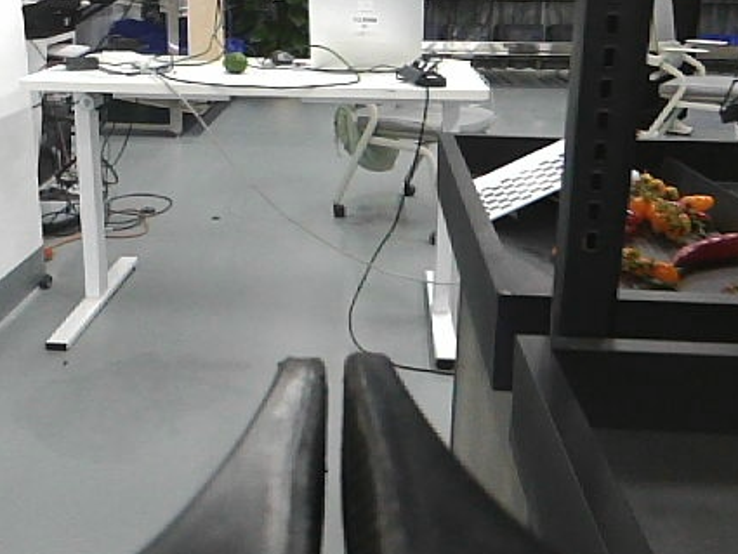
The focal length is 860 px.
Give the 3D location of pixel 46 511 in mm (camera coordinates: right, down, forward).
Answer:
(-619, 447, 1670)

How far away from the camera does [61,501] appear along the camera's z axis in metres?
1.70

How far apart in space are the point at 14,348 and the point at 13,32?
903 millimetres

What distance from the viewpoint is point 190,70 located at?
228.5cm

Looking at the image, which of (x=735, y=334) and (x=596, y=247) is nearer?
(x=596, y=247)

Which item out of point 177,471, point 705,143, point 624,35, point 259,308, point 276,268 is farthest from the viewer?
point 276,268

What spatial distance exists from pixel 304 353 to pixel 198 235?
3.581ft

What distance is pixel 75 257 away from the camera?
2982 millimetres

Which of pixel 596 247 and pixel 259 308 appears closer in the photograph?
pixel 596 247

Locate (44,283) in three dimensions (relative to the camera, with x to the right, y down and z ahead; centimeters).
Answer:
(-103.5, 2.2, 271.1)

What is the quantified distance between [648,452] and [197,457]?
132.5 cm

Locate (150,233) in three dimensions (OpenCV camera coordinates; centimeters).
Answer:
(-84.4, -16.6, 326.8)

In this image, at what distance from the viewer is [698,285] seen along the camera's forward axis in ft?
3.45

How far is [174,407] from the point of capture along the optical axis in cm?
205.5

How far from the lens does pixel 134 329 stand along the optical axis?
2448 mm

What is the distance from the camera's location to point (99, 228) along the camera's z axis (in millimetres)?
2555

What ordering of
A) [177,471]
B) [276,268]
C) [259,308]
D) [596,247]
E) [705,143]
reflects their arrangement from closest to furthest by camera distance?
1. [596,247]
2. [705,143]
3. [177,471]
4. [259,308]
5. [276,268]

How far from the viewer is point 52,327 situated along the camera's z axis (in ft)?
8.01

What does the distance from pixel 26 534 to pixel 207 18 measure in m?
1.49

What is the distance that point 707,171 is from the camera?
148.7 cm

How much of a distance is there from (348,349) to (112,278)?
2.828ft

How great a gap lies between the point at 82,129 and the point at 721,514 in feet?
7.06

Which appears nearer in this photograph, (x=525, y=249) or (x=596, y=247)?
(x=596, y=247)
